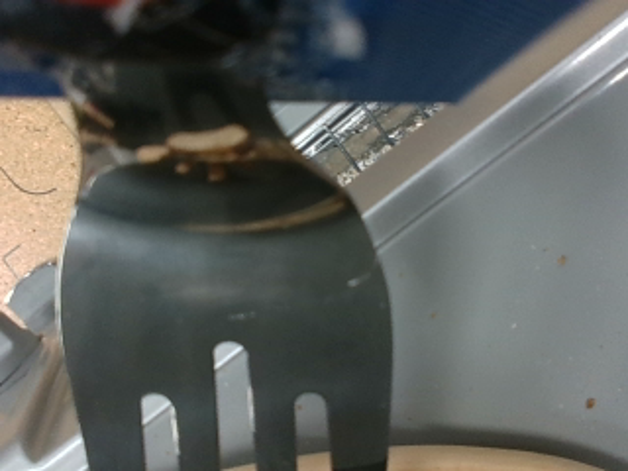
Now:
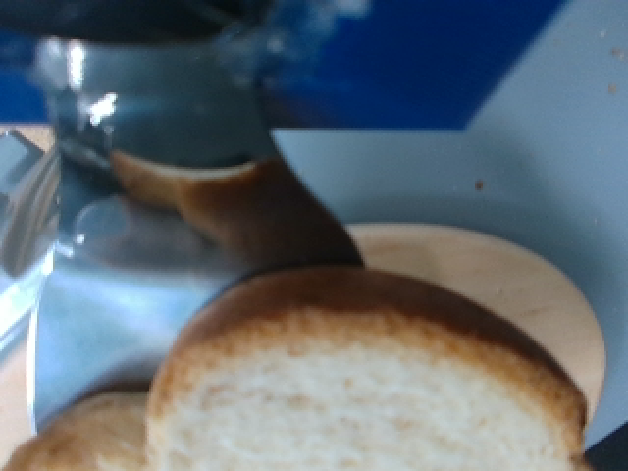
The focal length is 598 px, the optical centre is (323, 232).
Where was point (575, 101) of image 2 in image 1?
out of view
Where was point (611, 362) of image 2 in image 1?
out of view
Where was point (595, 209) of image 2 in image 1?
out of view
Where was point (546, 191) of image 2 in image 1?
out of view
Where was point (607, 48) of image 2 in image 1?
out of view
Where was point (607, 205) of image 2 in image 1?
out of view
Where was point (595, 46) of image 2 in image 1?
out of view
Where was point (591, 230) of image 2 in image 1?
out of view
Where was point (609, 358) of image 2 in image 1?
out of view
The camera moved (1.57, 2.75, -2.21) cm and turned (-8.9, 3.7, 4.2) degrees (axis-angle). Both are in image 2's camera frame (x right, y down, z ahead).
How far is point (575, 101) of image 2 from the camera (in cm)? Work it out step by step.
Match in image 1: out of view, so can't triangulate
Depth ≈ 17.9 cm
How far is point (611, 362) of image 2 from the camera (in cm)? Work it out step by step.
Match in image 1: out of view, so can't triangulate
Depth ≈ 21.0 cm
